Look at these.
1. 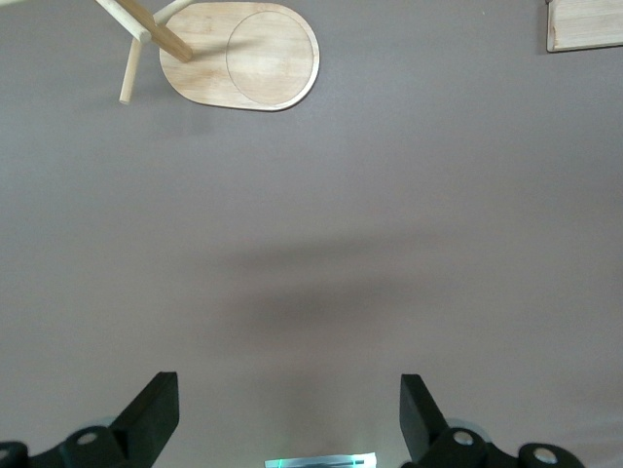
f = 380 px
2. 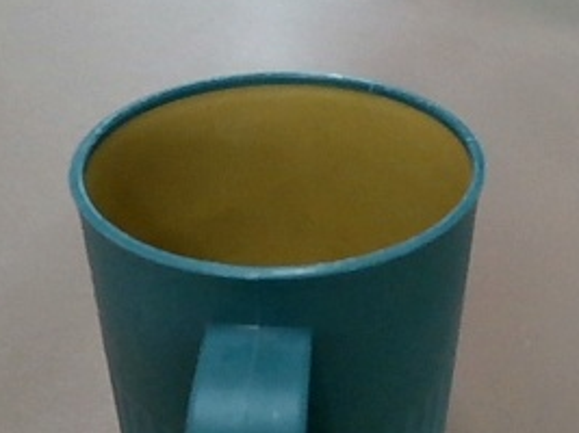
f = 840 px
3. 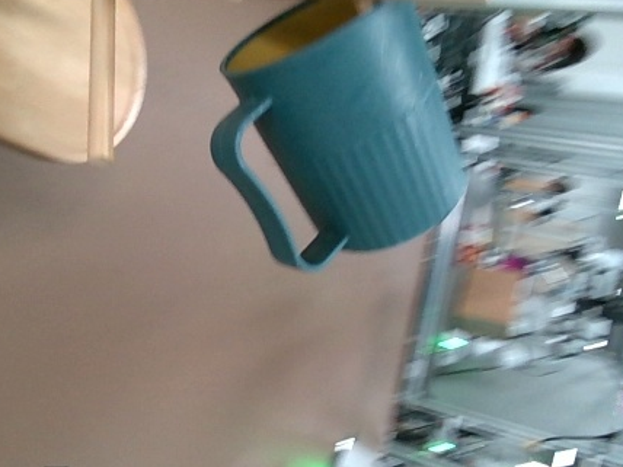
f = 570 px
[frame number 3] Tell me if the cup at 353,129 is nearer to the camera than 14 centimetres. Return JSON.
{"value": false}
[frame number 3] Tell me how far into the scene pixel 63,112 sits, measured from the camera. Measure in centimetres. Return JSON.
{"value_cm": 39.0}
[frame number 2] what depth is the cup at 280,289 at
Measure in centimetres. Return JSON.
{"value_cm": 13.1}
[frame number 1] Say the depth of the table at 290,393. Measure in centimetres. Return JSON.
{"value_cm": 62.9}
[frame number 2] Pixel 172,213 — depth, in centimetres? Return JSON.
{"value_cm": 18.6}
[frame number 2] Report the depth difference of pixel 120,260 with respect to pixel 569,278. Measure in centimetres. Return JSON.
{"value_cm": -22.3}
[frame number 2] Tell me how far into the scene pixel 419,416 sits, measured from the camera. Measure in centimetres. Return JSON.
{"value_cm": 15.6}
